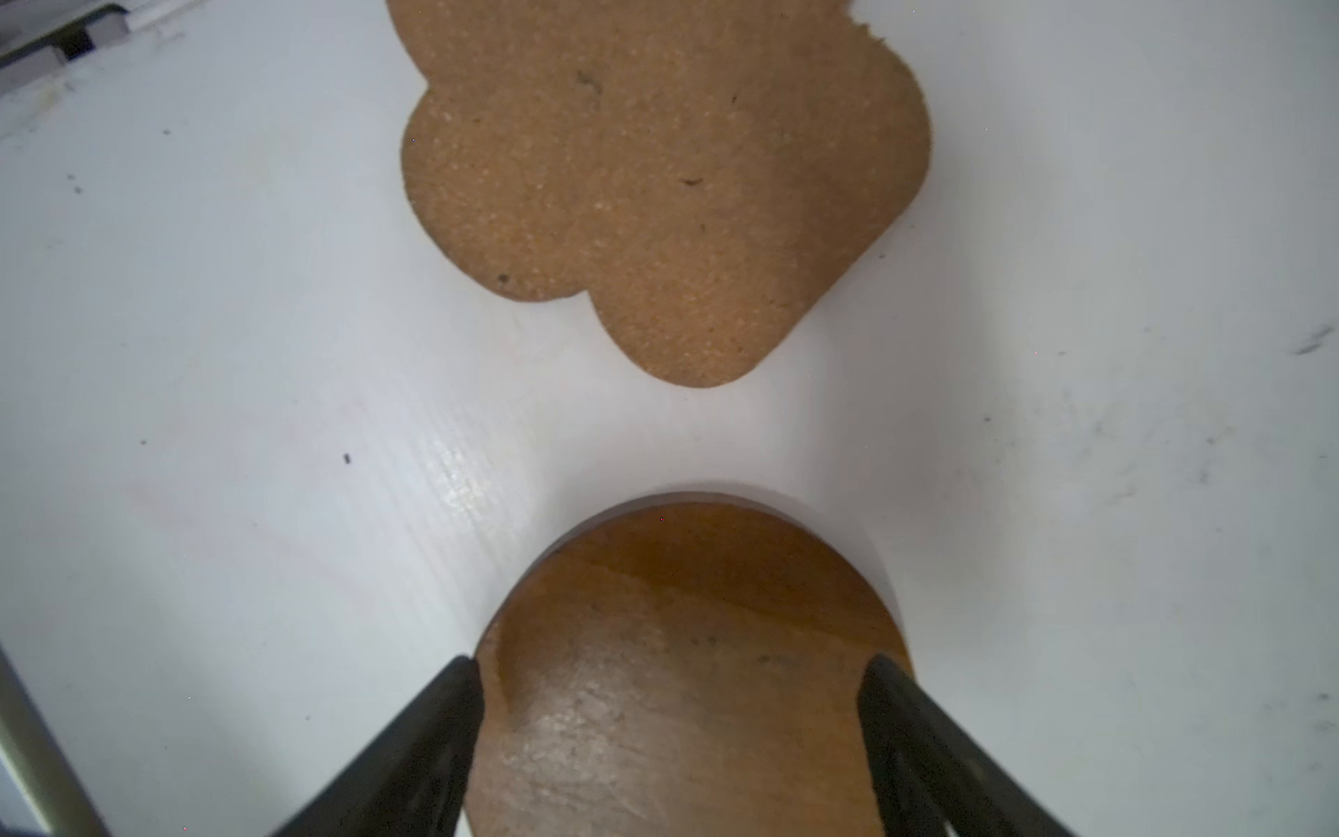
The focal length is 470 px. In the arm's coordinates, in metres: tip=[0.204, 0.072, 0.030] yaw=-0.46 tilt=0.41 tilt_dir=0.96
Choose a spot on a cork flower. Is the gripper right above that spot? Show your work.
Cork flower: pixel (667, 182)
Where the gripper would land: (658, 638)
Gap right in the image ≈ 0.003 m
Gap up in the image ≈ 0.097 m
Image right, in the arm's axes = (cos(yaw), sin(yaw)) = (cos(-0.46), sin(-0.46)) = (0.896, -0.444)
Image up, in the arm's axes = (-sin(yaw), cos(yaw)) = (0.444, 0.896)
Move = gap right · image right + gap up · image up = 0.003 · (0.896, -0.444) + 0.097 · (0.444, 0.896) = (0.046, 0.086) m
New position = tip + move = (0.204, 0.072) + (0.046, 0.086) = (0.250, 0.158) m
Length of the move = √(0.046² + 0.086²) = 0.098 m
Lined up (within 0.02 m)? 0.098 ≥ 0.02, so no
